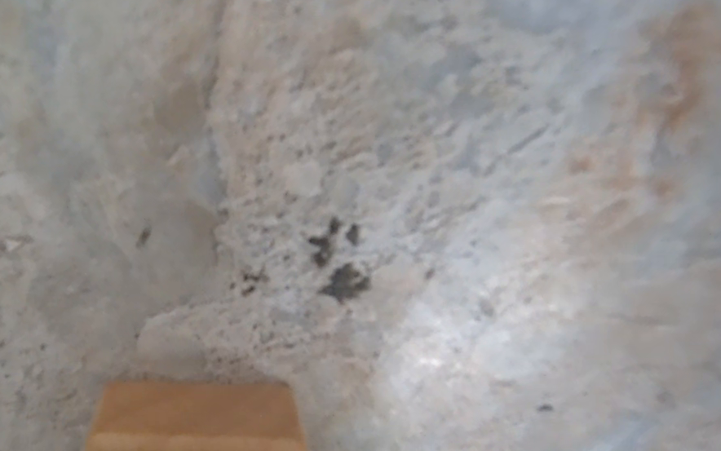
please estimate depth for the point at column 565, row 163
3.1 inches
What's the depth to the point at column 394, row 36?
2.7 inches
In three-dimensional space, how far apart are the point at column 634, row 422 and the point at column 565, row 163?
1.5 inches
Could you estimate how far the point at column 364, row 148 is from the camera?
2.8 inches
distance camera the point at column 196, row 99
2.5 inches
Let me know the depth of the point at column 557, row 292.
3.3 inches
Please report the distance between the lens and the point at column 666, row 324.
3.5 inches
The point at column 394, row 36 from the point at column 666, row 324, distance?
2.1 inches
